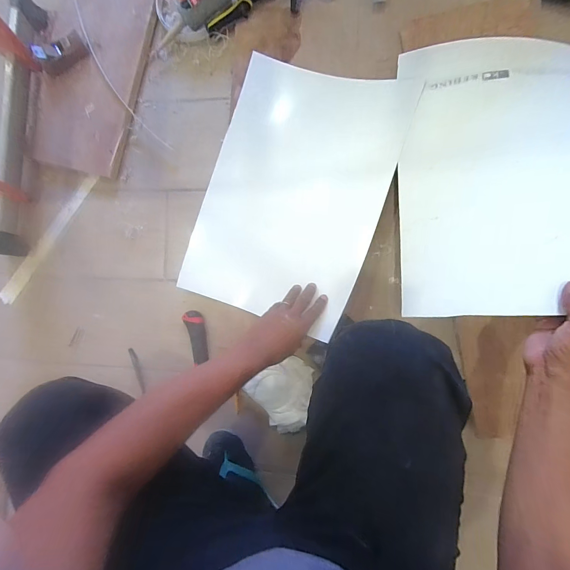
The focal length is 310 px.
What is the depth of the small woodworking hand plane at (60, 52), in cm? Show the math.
Endpoints: (37, 62), (86, 45)
Physical size ≈ 11.4 cm
Size in pixels = √((86 − 37)² + (62 − 45)²) = 52 px
Distance from the camera = focal length × physical size / size in pixels = 310 × 11.4 / 52 = 68.0 cm
